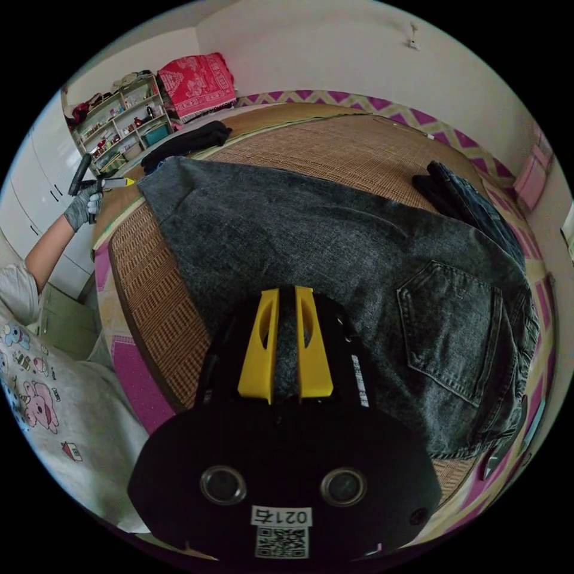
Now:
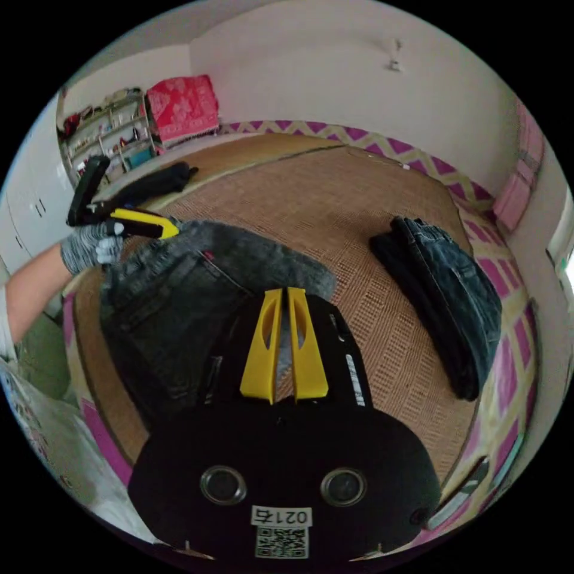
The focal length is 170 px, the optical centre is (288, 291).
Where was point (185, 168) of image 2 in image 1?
[223, 125]
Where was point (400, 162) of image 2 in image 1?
[425, 132]
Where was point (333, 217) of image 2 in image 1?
[377, 165]
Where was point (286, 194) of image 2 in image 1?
[328, 146]
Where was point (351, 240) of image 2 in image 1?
[396, 182]
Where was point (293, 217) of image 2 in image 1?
[341, 162]
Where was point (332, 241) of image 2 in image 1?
[381, 181]
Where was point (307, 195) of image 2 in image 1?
[348, 148]
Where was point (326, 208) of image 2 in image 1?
[368, 158]
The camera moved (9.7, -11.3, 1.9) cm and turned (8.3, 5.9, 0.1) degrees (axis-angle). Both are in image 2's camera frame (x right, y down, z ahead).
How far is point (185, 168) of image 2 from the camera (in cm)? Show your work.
Same point in image 1: (223, 125)
Lens distortion: too large to triangulate
Estimated depth ≈ 57.3 cm
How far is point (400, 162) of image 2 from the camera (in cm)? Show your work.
Same point in image 1: (425, 132)
Lens distortion: too large to triangulate
Estimated depth ≈ 117.4 cm
